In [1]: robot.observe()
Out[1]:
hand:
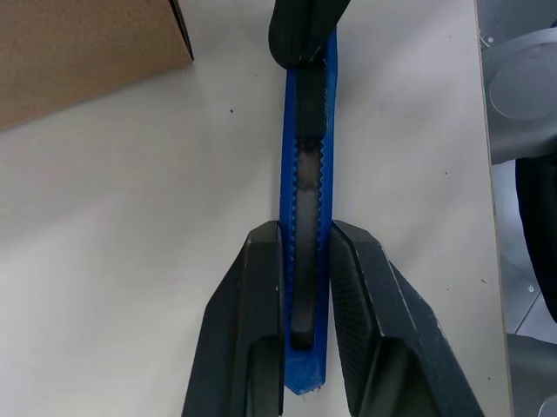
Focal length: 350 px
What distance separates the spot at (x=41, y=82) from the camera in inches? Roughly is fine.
Around 4in
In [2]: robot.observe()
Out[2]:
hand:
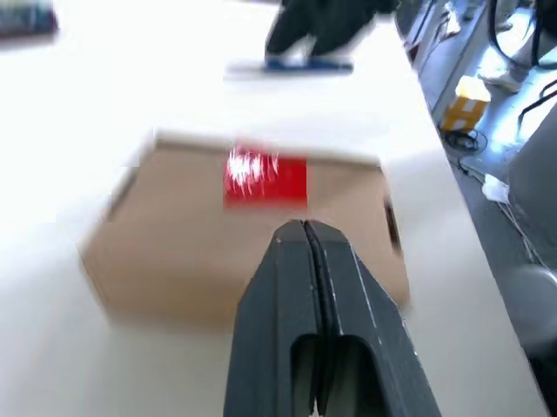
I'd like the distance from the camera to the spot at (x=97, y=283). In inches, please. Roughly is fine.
Around 7in
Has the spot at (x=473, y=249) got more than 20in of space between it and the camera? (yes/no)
No
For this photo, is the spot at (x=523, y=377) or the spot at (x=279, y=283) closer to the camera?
The spot at (x=279, y=283)
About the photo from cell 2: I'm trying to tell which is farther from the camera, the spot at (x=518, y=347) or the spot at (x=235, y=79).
The spot at (x=235, y=79)
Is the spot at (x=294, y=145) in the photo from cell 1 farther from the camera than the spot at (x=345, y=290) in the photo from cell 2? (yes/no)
Yes
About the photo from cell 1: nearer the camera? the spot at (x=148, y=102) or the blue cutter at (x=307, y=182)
The blue cutter at (x=307, y=182)
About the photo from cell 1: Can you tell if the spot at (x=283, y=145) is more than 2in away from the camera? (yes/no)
Yes
